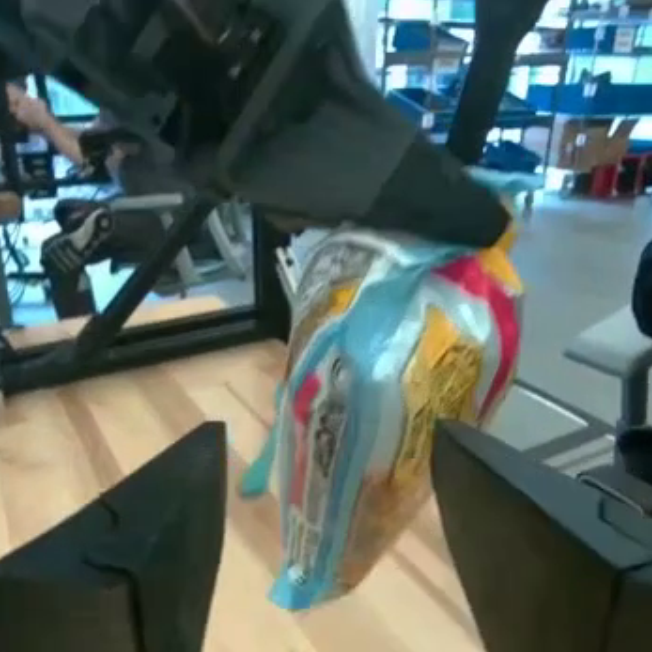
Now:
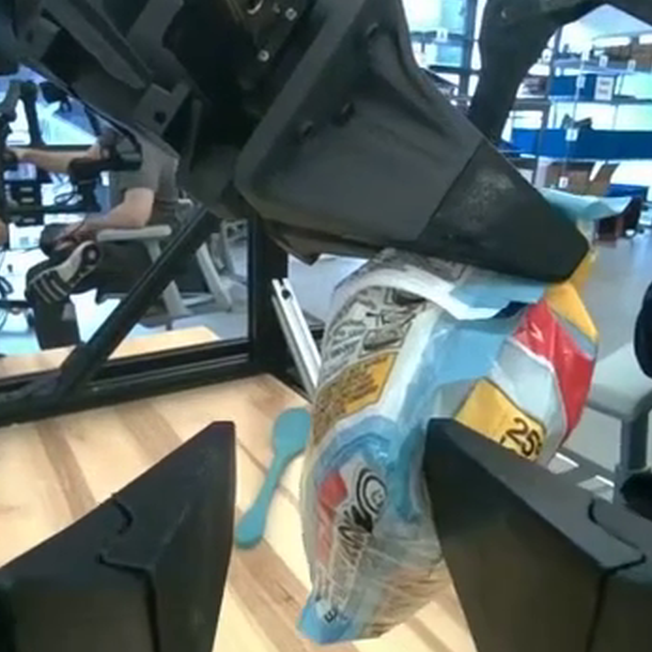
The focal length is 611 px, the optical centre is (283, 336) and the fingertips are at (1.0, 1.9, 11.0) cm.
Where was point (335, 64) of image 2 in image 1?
[292, 76]
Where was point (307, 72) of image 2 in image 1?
[269, 83]
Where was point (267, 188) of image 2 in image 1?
[243, 178]
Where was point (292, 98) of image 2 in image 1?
[258, 105]
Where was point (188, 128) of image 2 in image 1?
[180, 128]
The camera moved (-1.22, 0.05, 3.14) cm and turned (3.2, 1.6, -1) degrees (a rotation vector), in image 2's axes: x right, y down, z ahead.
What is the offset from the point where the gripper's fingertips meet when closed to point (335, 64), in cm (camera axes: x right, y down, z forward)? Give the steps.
In image 1: (292, 76)
Lens distortion: small
Corrected for the turn = (292, 76) rotated by (-3.2, -1.6, 1) degrees = (279, 115)
Shift in x = 279 − 335 = -56 px
Pixels from centre = 279 − 283 = -4 px
Depth = (focal length × move right − pixels from centre × move ahead) / shift = (611 × (-1.22) − (-4) × 3.14) / (-56) = (-745.42 − (-12.56)) / (-56) = -732.86 / (-56) = 13.1 cm
Right of the camera = (x − centre x) × depth / focal length = (335 − 283) × 13.1 / 611 = 1.1 cm
Down from the camera = (y − centre y) × depth / focal length = (64 − 336) × 13.1 / 611 = -5.8 cm
Offset = (right, down, depth) − fingertips = (1.1, -5.8, 13.1) − (1.0, 1.9, 11.0) = (0.1, -7.7, 2.1) cm
Is that point where the fingertips would close? no
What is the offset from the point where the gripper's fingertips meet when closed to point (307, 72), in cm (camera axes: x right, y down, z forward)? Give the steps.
In image 1: (269, 83)
Lens distortion: small
Corrected for the turn = (269, 83) rotated by (-3.2, -1.6, 1) degrees = (256, 122)
Shift in x = 256 − 307 = -51 px
Pixels from centre = 256 − 283 = -27 px
Depth = (focal length × move right − pixels from centre × move ahead) / shift = (611 × (-1.22) − (-27) × 3.14) / (-51) = (-745.42 − (-84.78)) / (-51) = -660.64 / (-51) = 13.0 cm
Right of the camera = (x − centre x) × depth / focal length = (307 − 283) × 13.0 / 611 = 0.5 cm
Down from the camera = (y − centre y) × depth / focal length = (72 − 336) × 13.0 / 611 = -5.6 cm
Offset = (right, down, depth) − fingertips = (0.5, -5.6, 13.0) − (1.0, 1.9, 11.0) = (-0.5, -7.5, 2.0) cm
Is that point where the fingertips would close? no
